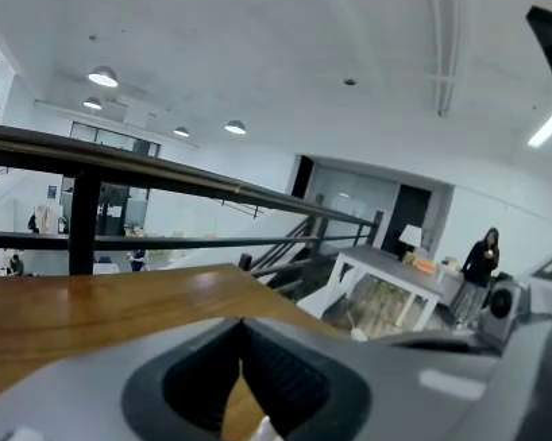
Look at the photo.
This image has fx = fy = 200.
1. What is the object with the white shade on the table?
It is a table lamp.
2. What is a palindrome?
A palindrome is a word or phrase that reads the same forwards and backwards.
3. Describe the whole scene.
A gripper is in the foreground over a brown wooden surface, with a dark railing running behind it. On the right, a person in a dark top stands near a white-legged table with a lamp on it. Beyond the railing is a bright, open room with white walls and dome-shaped ceiling lights.
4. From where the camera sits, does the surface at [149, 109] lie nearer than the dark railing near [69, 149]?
No.
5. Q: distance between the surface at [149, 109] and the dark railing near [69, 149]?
Approximately 6.56 meters.
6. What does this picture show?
It shows a gripper camera's view of a wooden surface beside a dark railing, with a large white room beyond.
